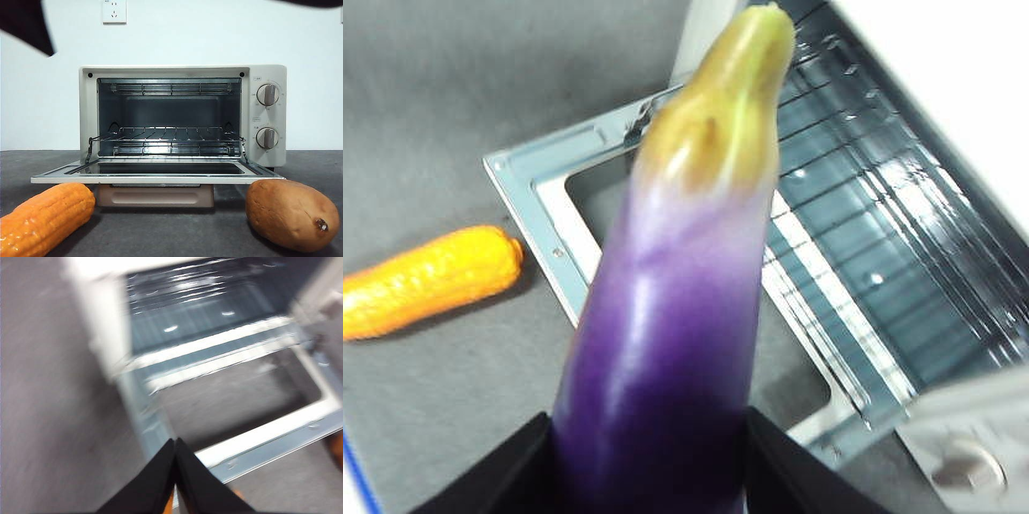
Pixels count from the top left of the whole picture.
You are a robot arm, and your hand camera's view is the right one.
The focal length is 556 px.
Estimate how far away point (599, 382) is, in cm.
10.0
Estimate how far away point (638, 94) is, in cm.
46.9
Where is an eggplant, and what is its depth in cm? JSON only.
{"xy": [670, 310], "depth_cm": 9.7}
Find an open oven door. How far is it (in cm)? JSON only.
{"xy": [535, 196], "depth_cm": 37.8}
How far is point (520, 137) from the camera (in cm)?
43.7
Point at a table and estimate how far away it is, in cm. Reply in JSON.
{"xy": [425, 149], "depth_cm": 42.1}
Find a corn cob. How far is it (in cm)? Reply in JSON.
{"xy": [413, 287], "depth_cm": 34.4}
